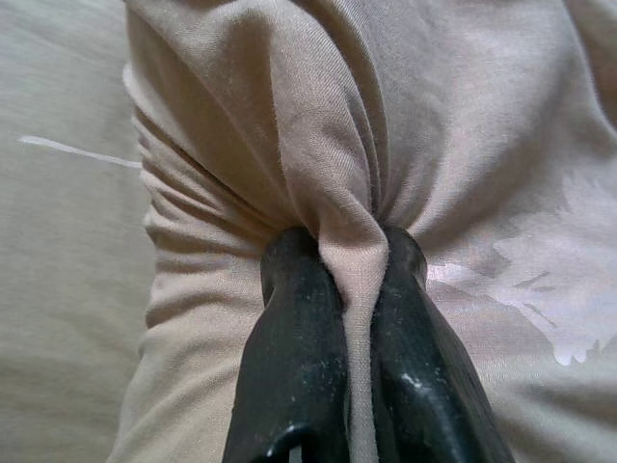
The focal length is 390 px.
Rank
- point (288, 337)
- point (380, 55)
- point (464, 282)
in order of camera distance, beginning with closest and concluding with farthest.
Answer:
1. point (288, 337)
2. point (380, 55)
3. point (464, 282)

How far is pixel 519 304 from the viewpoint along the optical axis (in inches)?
4.03

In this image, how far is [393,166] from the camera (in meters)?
0.092

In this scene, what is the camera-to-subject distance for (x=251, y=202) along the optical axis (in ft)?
0.339

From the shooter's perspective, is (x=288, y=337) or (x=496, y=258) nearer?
(x=288, y=337)

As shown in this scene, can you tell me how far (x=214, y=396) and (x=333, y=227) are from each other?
0.186ft

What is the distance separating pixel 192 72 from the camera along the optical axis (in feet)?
0.274

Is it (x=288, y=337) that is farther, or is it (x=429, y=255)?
(x=429, y=255)

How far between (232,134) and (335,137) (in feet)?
0.110

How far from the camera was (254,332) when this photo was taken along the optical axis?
65mm

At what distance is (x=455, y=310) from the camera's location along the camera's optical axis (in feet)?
0.327

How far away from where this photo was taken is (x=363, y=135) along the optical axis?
0.073 m

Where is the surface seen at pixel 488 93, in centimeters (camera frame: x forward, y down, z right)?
(10.4, -3.7, 4.7)

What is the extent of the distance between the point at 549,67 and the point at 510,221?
0.045 metres

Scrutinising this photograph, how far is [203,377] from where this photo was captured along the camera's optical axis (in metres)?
0.100

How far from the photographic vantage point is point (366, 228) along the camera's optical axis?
0.222 feet

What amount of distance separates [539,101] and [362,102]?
64 mm

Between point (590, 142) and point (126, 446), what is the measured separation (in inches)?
6.43

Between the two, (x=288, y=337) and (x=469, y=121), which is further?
(x=469, y=121)

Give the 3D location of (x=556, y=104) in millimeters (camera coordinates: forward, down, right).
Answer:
(113, -37, 71)

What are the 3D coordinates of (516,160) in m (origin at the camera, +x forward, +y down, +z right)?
(0.106, -0.019, 0.055)

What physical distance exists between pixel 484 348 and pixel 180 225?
0.087 meters

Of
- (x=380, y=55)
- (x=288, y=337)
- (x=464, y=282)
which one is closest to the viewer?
(x=288, y=337)
